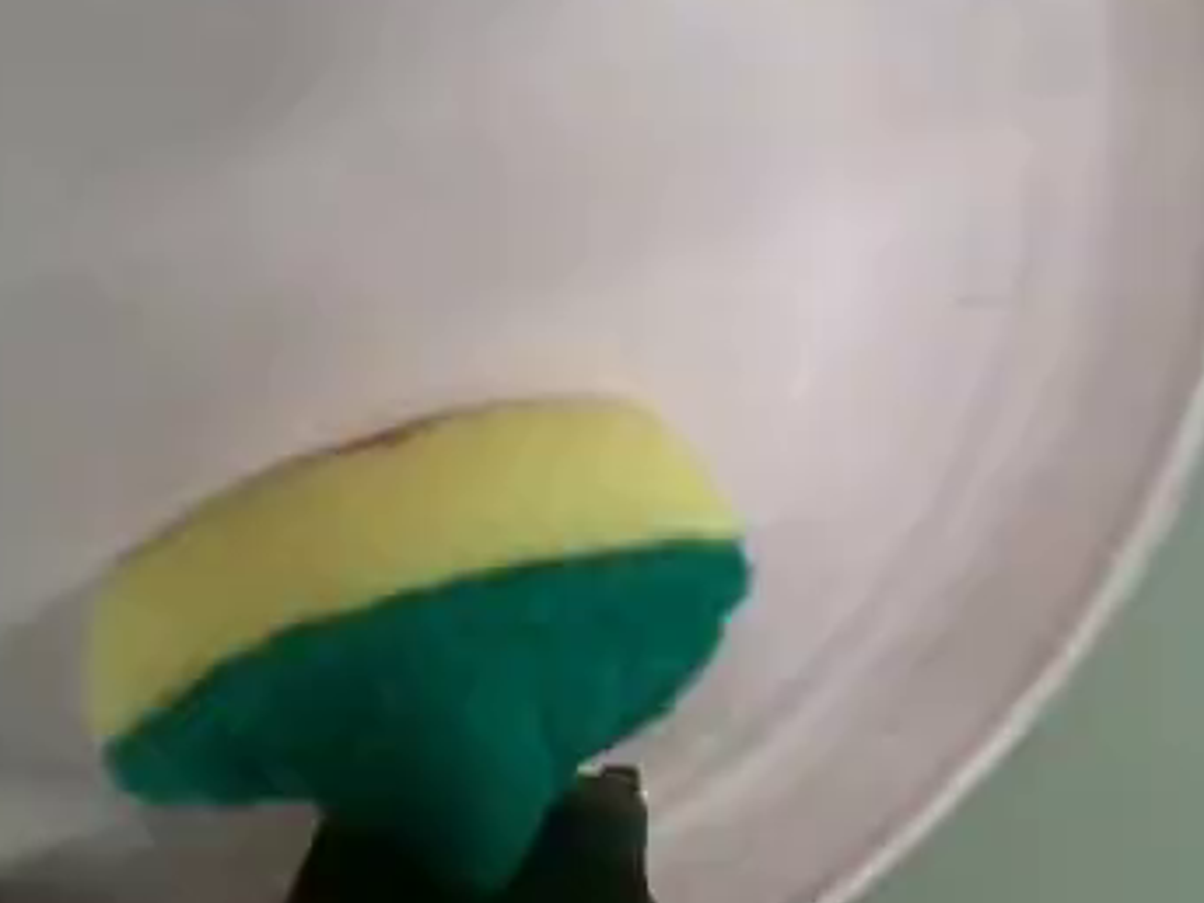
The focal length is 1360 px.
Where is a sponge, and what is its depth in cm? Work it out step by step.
Location: (418, 617)
Opposite edges: (255, 476), (572, 772)
Span in pixels = √((572 − 255)² + (772 − 476)²) = 434 px
Physical span ≈ 4.6 cm
Depth = focal length × physical span / span in pixels = 1360 × 4.6 / 434 = 14.4 cm
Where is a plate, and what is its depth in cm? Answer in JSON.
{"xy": [85, 40], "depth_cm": 12.0}
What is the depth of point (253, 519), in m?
0.145
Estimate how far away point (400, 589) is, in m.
0.140
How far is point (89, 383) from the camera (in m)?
0.136
